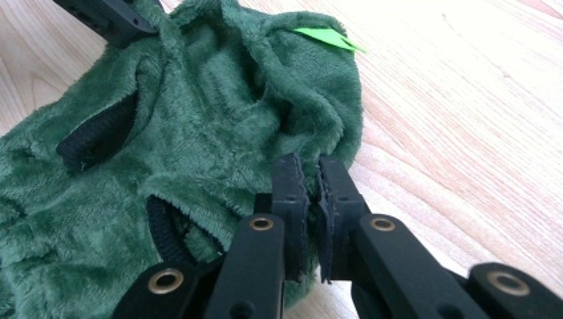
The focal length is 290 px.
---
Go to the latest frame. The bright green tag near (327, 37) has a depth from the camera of 5.5 inches.
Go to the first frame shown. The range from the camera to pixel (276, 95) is 5.1 inches.
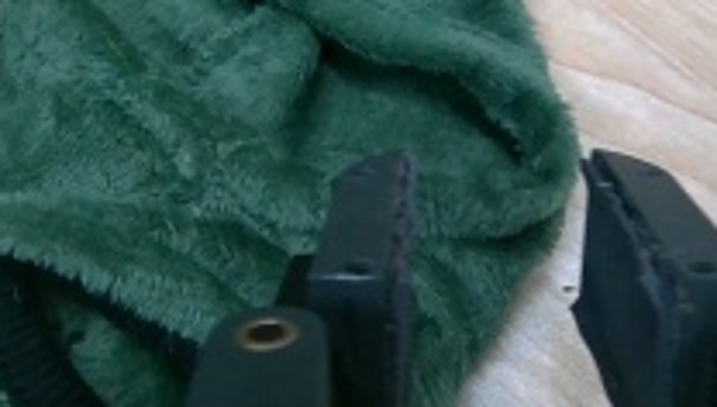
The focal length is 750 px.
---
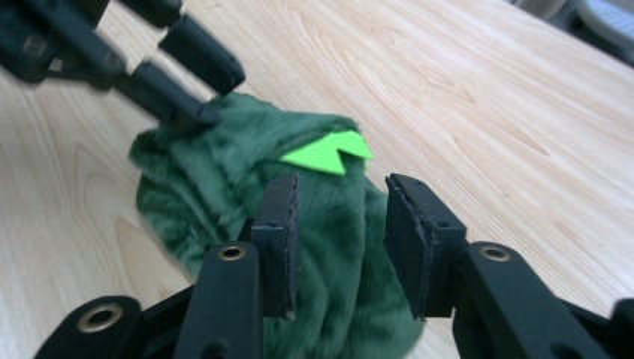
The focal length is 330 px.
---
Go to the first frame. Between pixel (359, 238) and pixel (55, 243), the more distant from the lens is pixel (55, 243).
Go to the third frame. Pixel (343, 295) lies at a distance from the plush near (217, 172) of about 3.0 inches.
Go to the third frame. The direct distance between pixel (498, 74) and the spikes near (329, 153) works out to 10.5 inches.
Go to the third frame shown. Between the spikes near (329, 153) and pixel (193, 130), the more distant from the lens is pixel (193, 130).
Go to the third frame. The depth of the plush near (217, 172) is 5.8 inches.
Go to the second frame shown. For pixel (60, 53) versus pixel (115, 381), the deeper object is pixel (60, 53).
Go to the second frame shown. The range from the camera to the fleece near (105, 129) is 5.2 inches.
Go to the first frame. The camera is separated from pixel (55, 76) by 7.5 inches.
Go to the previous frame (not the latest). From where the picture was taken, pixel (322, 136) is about 5.5 inches away.
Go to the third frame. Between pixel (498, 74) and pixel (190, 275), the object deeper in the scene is pixel (498, 74).
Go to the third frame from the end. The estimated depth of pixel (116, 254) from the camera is 4.3 inches.
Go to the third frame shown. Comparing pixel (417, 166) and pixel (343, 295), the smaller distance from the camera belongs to pixel (343, 295).
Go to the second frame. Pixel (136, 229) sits 4.4 inches from the camera.
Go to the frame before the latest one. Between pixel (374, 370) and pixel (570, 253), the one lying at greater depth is pixel (570, 253).
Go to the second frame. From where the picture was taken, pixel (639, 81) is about 5.9 inches away.
